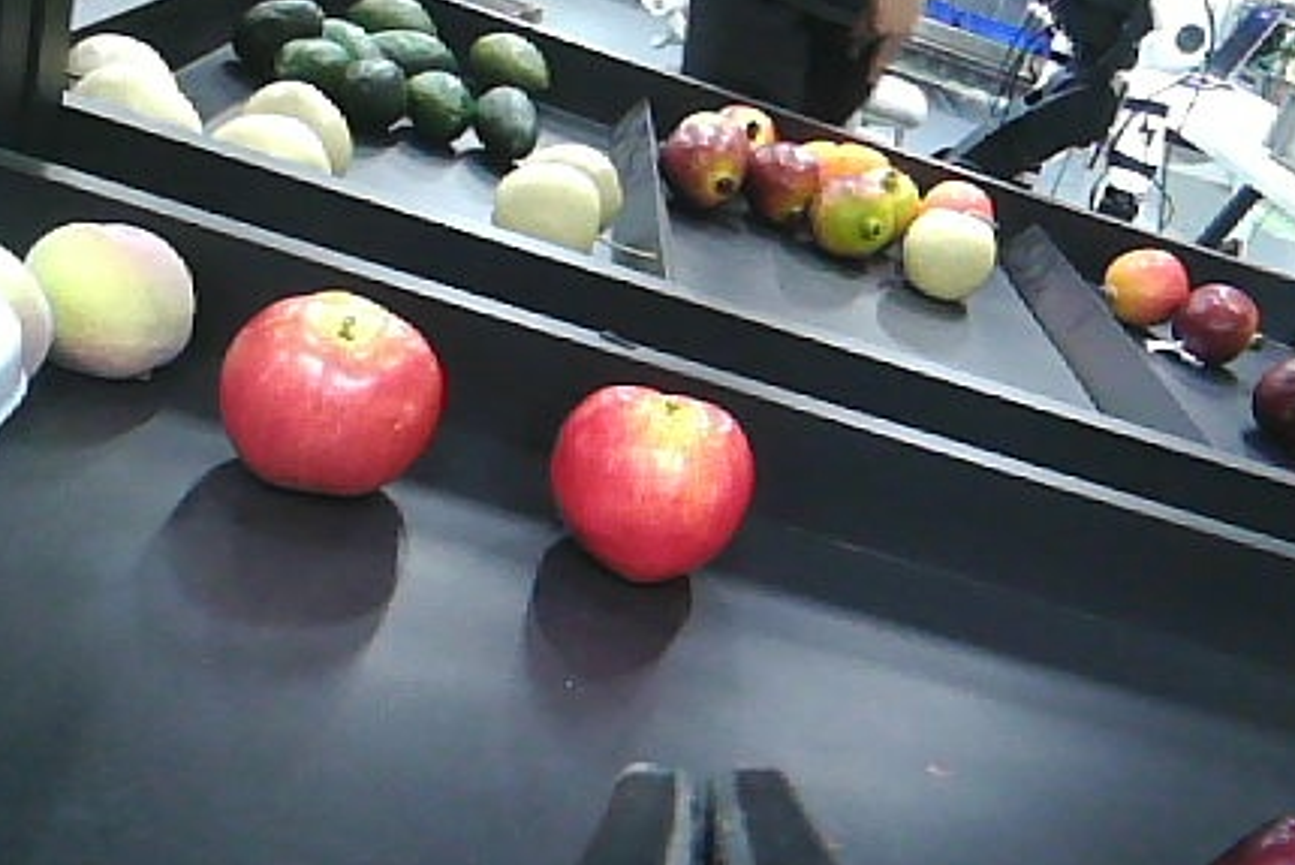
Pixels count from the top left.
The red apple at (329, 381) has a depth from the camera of 0.66 meters.
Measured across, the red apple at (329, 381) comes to 0.10 meters.
